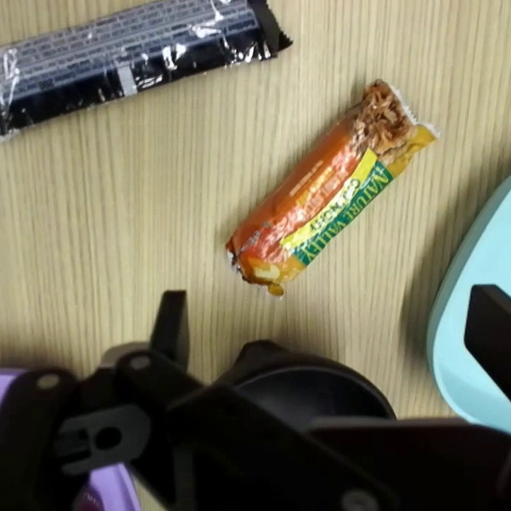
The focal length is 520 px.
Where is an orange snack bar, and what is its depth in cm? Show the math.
Pixel: (363, 153)
Opposite edges: (241, 275), (407, 107)
Apparent size = sqrt((407 - 241)**2 + (275 - 107)**2) = 236 px
True size ~ 12.0 cm
Depth = focal length * true size / apparent size = 520 * 12.0 / 236 = 26.4 cm
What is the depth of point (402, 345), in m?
0.33
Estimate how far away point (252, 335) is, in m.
0.31
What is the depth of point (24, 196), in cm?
26.9
